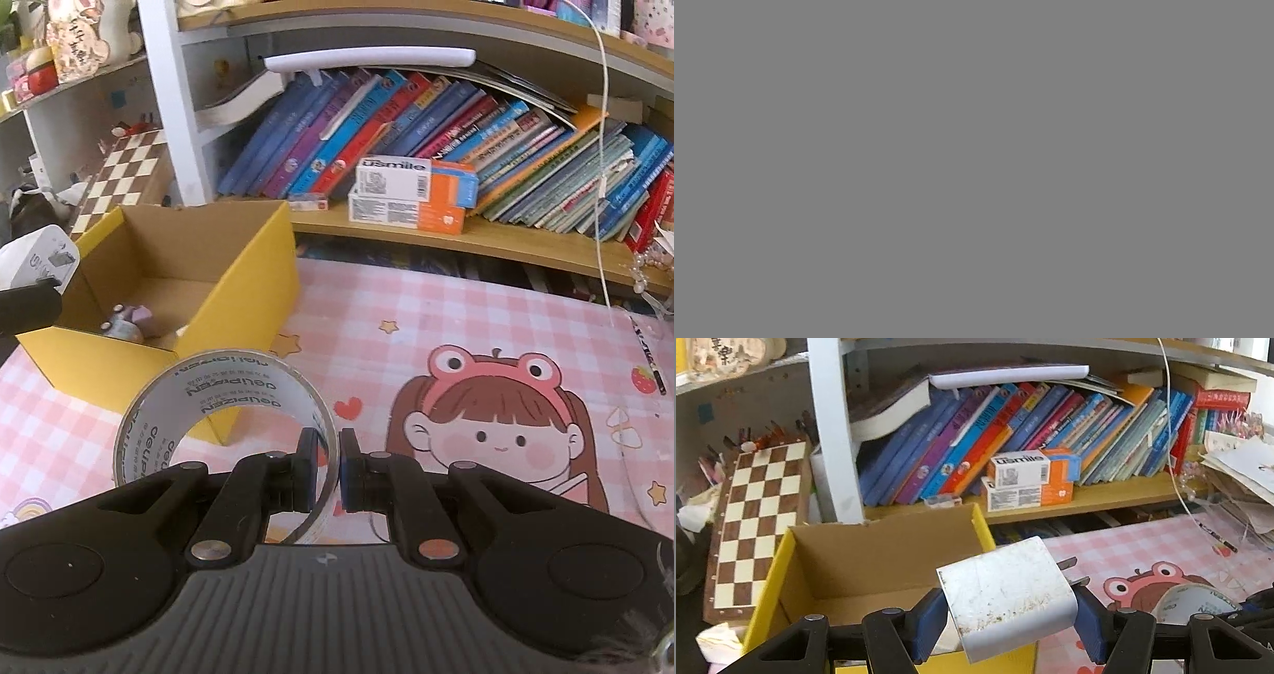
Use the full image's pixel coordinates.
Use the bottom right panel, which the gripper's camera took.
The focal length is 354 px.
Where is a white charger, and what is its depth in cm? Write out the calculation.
Pixel: (1006, 597)
Edges: (951, 618), (1065, 578)
Apparent size = √((1065 - 951)² + (618 - 578)²) = 121 px
True size ≈ 4.8 cm
Distance from the camera = focal length × true size / apparent size = 354 × 4.8 / 121 = 14.0 cm
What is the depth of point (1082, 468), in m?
0.614
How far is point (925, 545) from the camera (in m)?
0.422
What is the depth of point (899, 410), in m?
0.452
